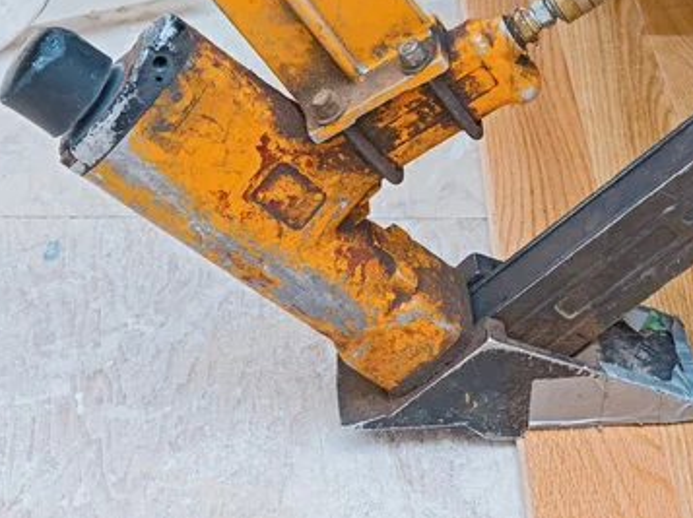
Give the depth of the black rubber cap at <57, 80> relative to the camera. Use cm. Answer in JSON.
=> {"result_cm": 85.8}
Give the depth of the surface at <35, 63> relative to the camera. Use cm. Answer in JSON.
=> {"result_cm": 85.7}
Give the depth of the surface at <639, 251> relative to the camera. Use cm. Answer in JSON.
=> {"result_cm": 94.8}
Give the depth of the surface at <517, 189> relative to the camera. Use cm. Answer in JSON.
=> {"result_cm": 120.9}
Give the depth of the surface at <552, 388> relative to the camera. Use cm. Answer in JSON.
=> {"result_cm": 98.3}
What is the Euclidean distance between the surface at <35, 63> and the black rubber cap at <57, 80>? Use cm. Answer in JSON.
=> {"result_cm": 1.4}
